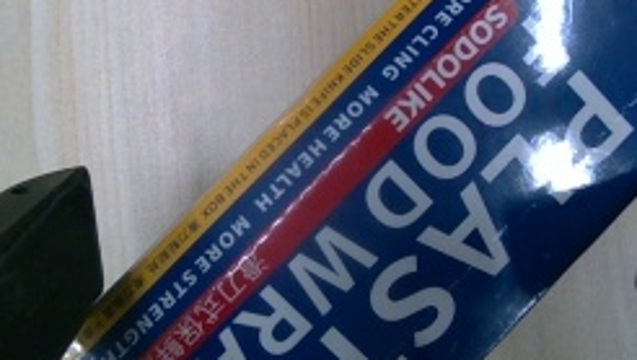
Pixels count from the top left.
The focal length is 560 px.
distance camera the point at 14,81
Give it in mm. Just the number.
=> 142
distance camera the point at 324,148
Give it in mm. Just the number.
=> 88
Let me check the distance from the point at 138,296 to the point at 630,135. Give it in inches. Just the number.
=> 3.3
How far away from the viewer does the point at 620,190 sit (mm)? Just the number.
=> 92
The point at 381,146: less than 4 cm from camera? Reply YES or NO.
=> NO.
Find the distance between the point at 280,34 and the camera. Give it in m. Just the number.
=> 0.146
